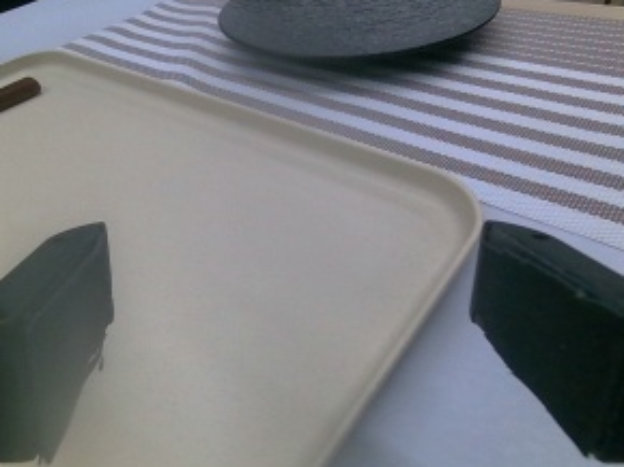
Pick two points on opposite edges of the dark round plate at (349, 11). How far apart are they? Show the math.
Physical span ≈ 19.9 cm
Edges: (220, 18), (497, 5)
Apparent span = √((497 - 220)² + (18 - 5)²) = 277 px
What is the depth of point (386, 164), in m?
0.218
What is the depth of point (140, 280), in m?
0.191
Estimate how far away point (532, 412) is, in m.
0.135
